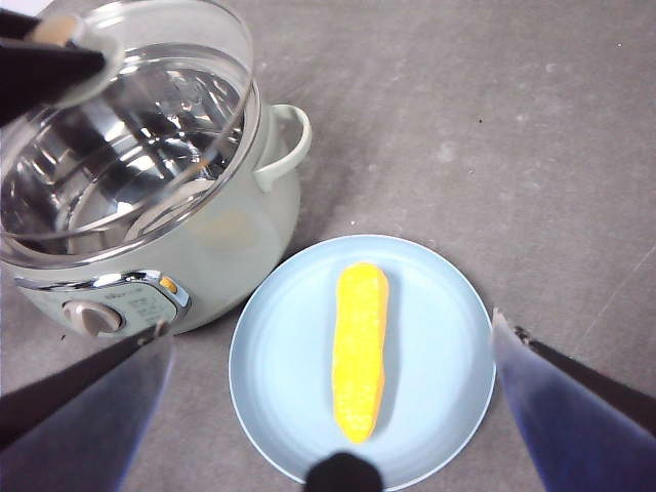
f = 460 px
Q1. camera to the steamer located at x=247, y=236 distance pls
A1. 13.9 inches

Q2. If I'm looking through this camera, how far away is the corn located at x=361, y=350?
A2. 13.1 inches

Q3. Between the spot at pixel x=604, y=156 and the plate located at x=441, y=309, which is further from where the shot was taken?
A3. the spot at pixel x=604, y=156

Q4. The spot at pixel x=19, y=208 is how far from the camera?
A4. 14.6 inches

Q5. Which is nearer to us in this shot, the spot at pixel x=226, y=329 or the spot at pixel x=165, y=342?
A5. the spot at pixel x=165, y=342

Q6. How far is the spot at pixel x=313, y=396 from me, looking through this camera?
A6. 13.9 inches

Q7. depth of the spot at pixel x=149, y=456
A7. 13.9 inches

